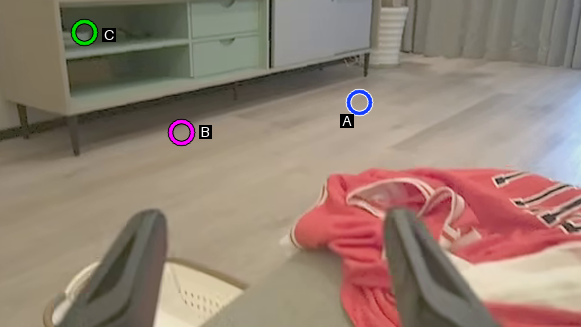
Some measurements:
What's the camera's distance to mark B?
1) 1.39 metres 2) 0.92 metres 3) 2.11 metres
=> 3)
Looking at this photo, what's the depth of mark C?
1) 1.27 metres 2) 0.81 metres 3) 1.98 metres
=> 3)
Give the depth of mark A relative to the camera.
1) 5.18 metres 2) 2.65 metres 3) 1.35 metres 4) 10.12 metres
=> 2)
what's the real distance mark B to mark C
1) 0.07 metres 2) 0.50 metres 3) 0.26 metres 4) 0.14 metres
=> 2)
